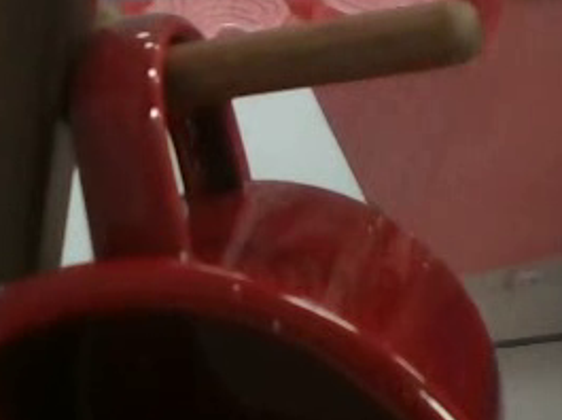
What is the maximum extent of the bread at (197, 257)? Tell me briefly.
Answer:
This photo doesn't show any bread.
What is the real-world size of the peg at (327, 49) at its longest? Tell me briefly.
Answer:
The actual length of the peg at (327, 49) is close to 1.7 inches.
